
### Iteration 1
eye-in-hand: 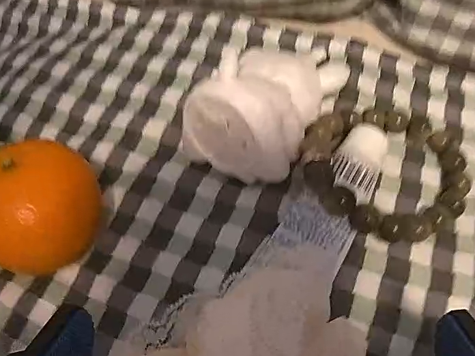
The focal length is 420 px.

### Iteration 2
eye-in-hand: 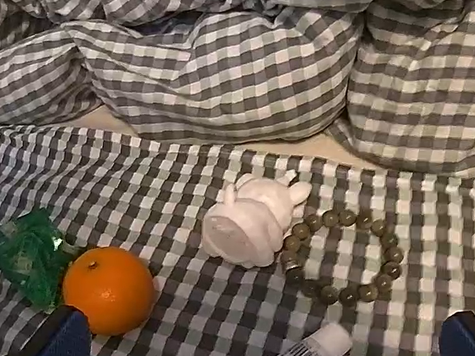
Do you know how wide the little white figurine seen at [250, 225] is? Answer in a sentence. I'd say 0.045 m.
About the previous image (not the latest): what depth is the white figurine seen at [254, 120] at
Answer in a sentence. That's 0.155 m.
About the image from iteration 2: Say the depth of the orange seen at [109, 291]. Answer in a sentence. The depth is 0.219 m.
